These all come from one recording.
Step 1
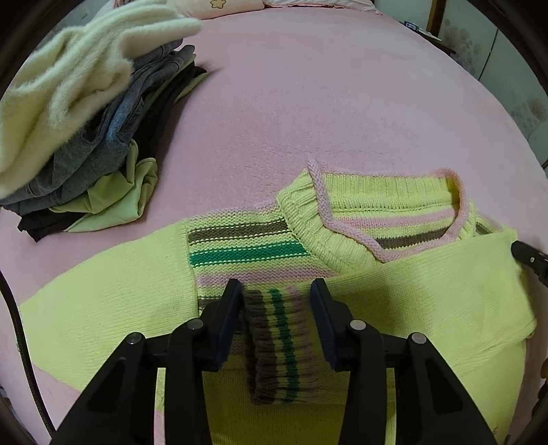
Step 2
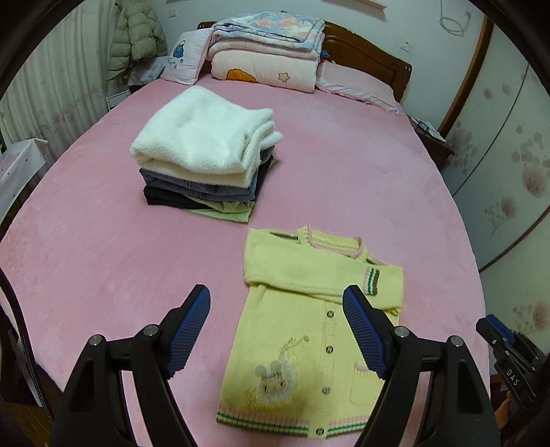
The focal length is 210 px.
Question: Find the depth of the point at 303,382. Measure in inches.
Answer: 10.6 inches.

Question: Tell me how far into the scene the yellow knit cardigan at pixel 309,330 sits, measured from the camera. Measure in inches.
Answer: 13.0 inches.

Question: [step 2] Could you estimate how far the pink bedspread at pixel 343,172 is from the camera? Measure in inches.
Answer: 24.0 inches.

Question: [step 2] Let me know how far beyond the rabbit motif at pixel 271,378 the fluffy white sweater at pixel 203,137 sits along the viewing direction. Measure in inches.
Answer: 4.0 inches.

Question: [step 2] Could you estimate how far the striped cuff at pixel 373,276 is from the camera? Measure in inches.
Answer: 16.1 inches.

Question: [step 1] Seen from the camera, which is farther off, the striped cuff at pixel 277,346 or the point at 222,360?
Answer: The striped cuff at pixel 277,346.

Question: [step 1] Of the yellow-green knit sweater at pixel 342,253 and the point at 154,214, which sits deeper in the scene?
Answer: The point at 154,214.

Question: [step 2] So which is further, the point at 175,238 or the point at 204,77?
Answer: The point at 204,77.

